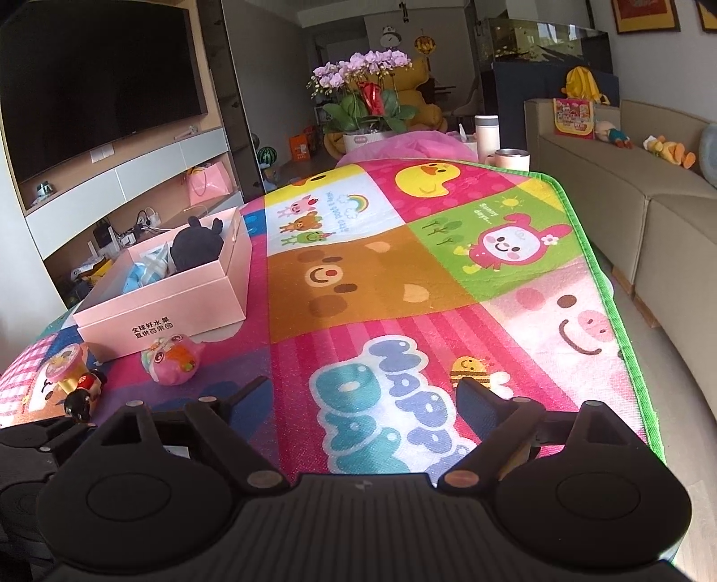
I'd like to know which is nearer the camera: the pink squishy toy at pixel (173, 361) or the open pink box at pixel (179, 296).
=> The pink squishy toy
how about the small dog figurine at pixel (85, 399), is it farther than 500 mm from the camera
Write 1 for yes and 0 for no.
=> 0
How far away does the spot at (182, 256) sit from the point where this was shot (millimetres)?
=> 374 mm
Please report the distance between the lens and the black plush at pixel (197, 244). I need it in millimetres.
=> 380 mm
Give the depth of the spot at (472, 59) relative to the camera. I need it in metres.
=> 3.972 m
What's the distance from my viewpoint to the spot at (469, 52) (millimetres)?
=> 3935 mm
